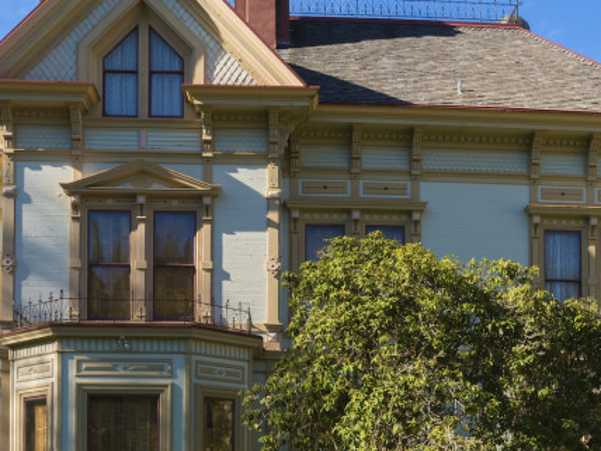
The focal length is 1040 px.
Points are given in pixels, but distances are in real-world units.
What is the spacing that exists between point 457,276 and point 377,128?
23.7ft

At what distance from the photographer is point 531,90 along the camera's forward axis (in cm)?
2235

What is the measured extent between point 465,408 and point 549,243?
27.8ft

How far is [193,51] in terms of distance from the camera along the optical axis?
66.5 ft

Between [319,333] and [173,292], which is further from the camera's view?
[173,292]

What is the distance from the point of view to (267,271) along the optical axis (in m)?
19.6

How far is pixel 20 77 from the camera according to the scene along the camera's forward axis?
65.9 ft

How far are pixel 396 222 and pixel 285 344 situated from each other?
11.3 ft

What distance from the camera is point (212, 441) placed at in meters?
17.7

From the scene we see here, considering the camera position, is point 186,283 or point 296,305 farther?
point 186,283

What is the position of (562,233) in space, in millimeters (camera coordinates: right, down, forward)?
(5390, 171, 21286)

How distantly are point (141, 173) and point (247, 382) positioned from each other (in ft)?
14.9

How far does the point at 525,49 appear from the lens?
24682 mm

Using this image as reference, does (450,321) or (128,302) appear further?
(128,302)

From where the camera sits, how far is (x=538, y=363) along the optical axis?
14.1m

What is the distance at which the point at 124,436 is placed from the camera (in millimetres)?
17181

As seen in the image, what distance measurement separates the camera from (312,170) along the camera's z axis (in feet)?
69.3

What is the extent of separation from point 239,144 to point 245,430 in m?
5.53

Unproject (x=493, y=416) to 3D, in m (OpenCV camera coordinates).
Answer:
(2.55, 2.52, 13.53)

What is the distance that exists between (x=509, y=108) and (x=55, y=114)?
8.81 meters

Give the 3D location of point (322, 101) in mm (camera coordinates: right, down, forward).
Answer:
(445, -2456, 21069)
